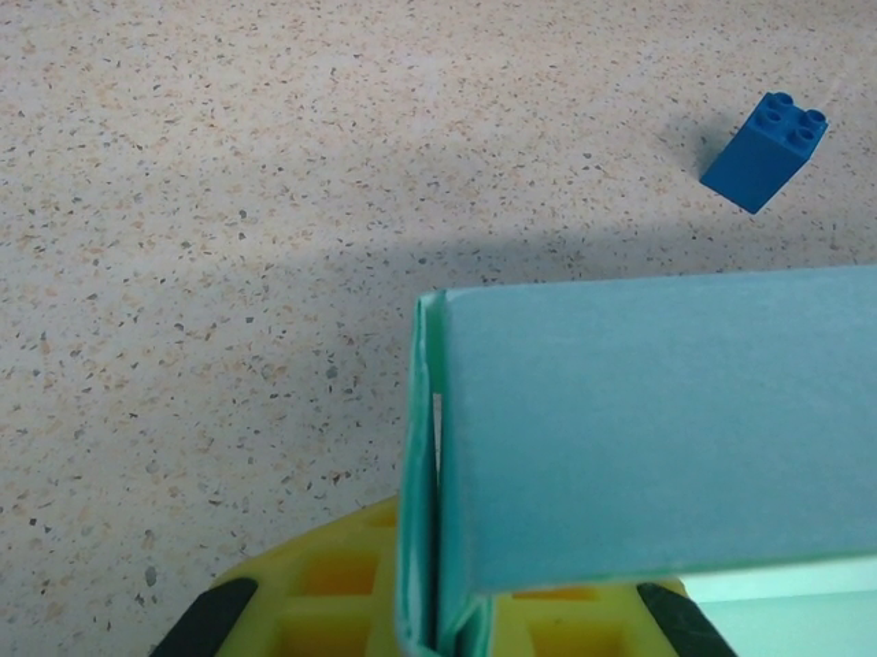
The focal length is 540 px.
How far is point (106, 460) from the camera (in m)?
0.18
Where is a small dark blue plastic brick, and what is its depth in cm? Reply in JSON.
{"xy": [777, 137], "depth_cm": 23.6}
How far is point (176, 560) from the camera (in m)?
0.16
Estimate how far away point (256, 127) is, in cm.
25.3
